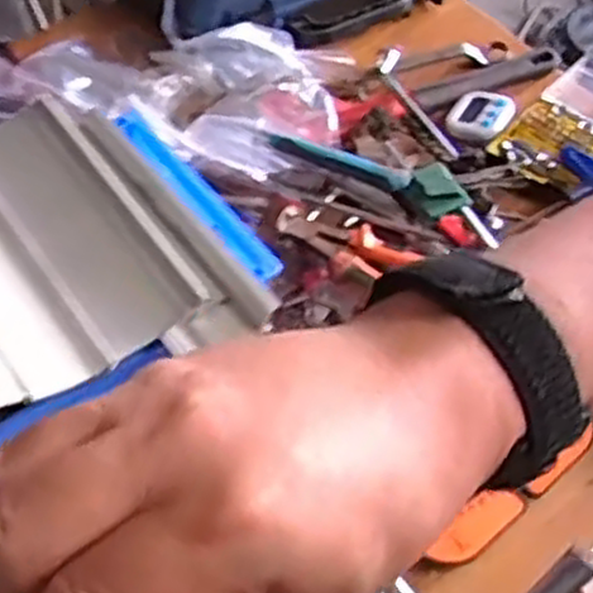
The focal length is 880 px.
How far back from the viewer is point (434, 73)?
3.142 feet

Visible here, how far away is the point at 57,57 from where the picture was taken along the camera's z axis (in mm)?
844

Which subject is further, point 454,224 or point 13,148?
point 454,224

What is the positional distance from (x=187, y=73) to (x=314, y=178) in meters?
0.19

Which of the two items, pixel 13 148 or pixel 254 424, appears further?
pixel 13 148

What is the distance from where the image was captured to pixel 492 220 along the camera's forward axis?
839 mm

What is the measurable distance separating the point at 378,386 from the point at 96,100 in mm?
682

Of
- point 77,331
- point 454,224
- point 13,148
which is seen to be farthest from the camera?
point 454,224

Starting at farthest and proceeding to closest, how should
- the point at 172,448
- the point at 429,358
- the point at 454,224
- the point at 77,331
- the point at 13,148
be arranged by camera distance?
1. the point at 454,224
2. the point at 13,148
3. the point at 77,331
4. the point at 429,358
5. the point at 172,448

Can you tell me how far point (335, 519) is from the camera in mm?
185

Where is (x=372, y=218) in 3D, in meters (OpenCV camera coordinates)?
(0.072, -0.074, 0.835)

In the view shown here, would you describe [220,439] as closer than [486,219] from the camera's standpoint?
Yes

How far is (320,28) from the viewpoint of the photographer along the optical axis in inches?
36.21

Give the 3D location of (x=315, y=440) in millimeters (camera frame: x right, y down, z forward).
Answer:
(4, 32, 192)

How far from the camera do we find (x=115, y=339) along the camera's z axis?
65.3 centimetres

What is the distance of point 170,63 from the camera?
912mm

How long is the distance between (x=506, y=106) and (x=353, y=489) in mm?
787

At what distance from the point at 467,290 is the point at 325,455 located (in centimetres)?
6.7

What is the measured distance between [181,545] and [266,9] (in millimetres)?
790

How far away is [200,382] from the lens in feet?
0.66

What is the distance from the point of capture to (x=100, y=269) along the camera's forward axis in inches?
26.74

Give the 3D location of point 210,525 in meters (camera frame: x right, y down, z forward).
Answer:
(-0.017, 0.046, 0.175)
